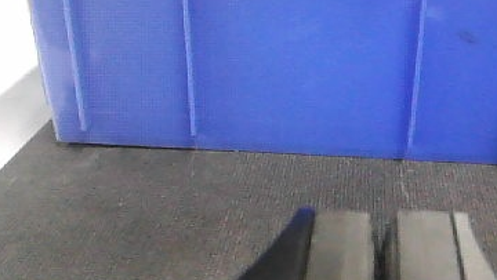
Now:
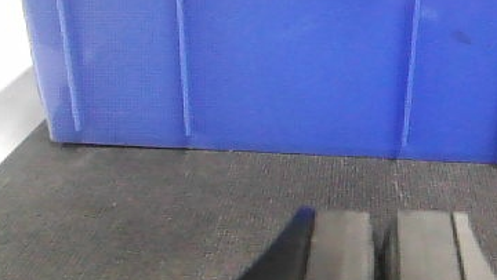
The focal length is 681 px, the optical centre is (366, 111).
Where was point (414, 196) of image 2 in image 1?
[420, 197]
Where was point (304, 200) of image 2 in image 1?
[309, 201]
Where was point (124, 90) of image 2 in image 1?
[130, 90]
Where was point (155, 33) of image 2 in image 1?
[161, 34]
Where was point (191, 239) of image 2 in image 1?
[197, 240]
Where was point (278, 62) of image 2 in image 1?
[284, 63]
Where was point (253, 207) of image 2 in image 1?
[259, 208]
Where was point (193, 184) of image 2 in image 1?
[199, 184]
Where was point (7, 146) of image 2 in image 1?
[13, 146]
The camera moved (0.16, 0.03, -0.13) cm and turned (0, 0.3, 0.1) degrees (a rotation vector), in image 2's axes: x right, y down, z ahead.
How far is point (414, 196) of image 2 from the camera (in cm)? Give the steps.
In image 1: (420, 197)
Lens distortion: small
Corrected for the turn = (420, 197) rotated by (0, -0.3, -0.1) degrees = (417, 197)
Parallax in x = 417 - 414 = 3 px, too small to triangulate
Estimated depth ≈ 40.4 cm
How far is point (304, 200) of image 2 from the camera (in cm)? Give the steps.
In image 1: (309, 201)
Lens distortion: small
Corrected for the turn = (309, 201) rotated by (0, -0.3, -0.1) degrees = (306, 201)
Parallax in x = 306 - 304 = 2 px, too small to triangulate
Estimated depth ≈ 39.2 cm
